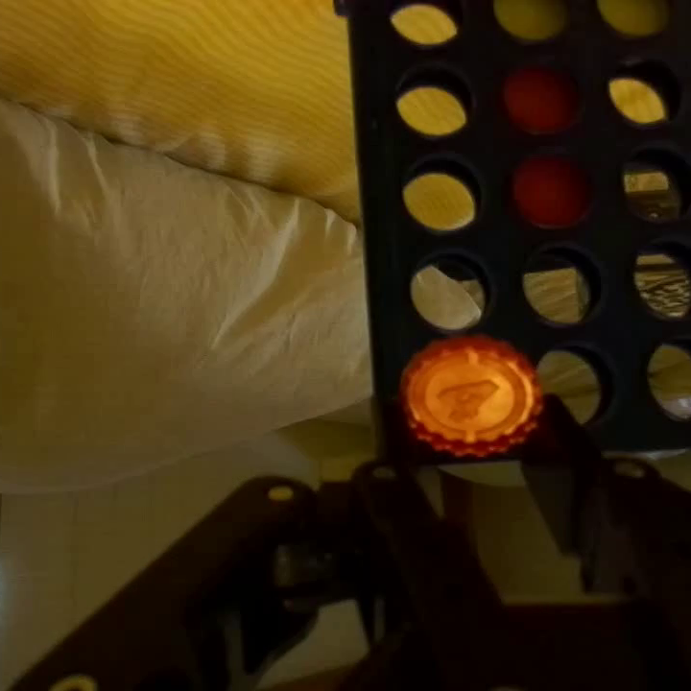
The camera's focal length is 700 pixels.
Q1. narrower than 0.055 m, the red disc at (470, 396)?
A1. Yes.

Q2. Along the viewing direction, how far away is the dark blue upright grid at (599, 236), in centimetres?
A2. Depth: 21.8 cm.

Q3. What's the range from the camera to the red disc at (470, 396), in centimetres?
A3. That's 15.3 cm.

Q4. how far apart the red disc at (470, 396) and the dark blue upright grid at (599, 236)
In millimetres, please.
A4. Straight line: 95 mm.

